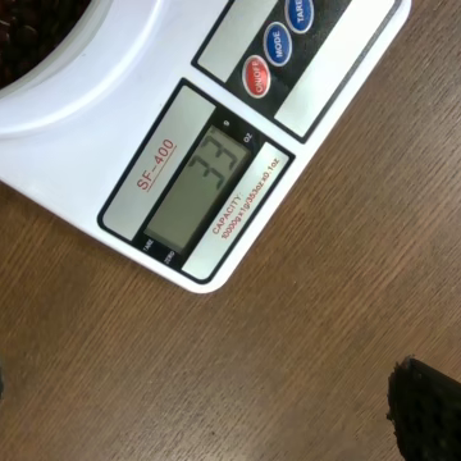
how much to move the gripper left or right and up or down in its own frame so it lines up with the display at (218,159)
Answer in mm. right 7 millimeters; up 24 millimeters
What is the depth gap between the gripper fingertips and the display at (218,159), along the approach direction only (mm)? about 95 millimeters
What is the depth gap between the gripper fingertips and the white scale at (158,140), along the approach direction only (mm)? about 94 millimeters
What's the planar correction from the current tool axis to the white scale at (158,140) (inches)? left 0.7 inches; up 1.3 inches
